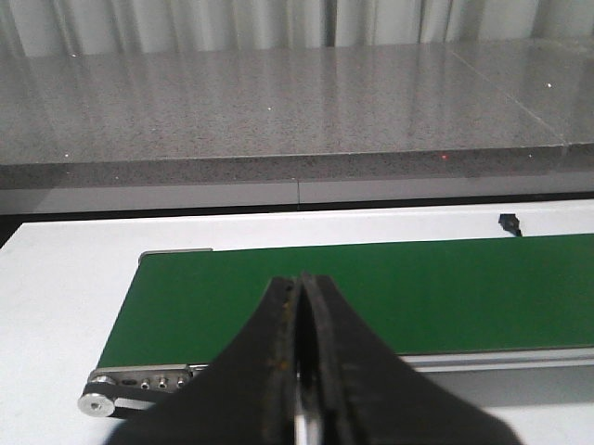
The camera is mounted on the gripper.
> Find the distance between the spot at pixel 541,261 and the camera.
Around 460 mm.
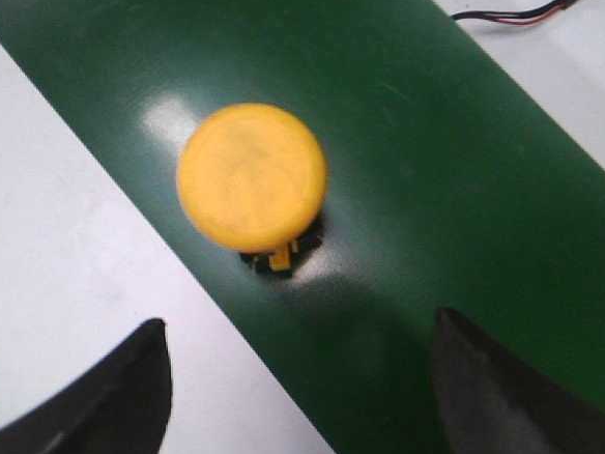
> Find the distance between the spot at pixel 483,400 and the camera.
Around 90 mm.
